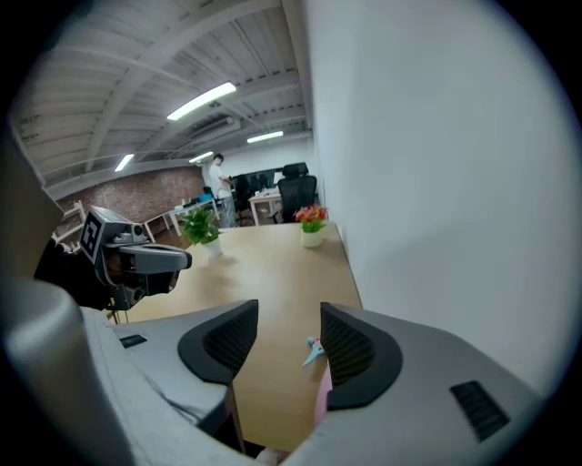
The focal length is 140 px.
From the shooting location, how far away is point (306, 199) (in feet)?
7.07

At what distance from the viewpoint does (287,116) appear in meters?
4.35

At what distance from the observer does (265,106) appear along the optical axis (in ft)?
12.33

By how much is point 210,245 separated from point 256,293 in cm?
46.1

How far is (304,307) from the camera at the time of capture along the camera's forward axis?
45.3 cm

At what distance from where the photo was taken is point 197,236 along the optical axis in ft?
2.35

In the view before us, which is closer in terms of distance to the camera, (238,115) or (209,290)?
(209,290)

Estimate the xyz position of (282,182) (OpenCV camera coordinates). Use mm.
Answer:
(-112, -817, 2135)

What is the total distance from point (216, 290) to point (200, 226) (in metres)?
0.39

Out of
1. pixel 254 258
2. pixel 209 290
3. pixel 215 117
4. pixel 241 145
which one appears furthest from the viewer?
pixel 241 145

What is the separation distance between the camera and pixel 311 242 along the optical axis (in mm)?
769

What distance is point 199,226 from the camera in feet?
2.33

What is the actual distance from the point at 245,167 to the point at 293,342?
7692mm

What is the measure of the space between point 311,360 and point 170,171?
9.44m

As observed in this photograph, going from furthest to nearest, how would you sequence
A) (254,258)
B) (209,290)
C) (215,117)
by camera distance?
(215,117), (254,258), (209,290)

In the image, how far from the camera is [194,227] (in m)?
0.69

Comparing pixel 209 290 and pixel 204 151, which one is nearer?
pixel 209 290

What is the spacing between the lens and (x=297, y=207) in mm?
2222

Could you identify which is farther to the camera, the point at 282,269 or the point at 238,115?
the point at 238,115

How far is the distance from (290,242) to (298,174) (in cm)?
164.5

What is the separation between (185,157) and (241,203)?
5740 mm

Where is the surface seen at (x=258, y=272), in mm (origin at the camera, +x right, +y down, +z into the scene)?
(-149, 192, 647)

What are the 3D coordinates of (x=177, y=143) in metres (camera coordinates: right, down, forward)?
(-4.841, -3.906, 4.349)
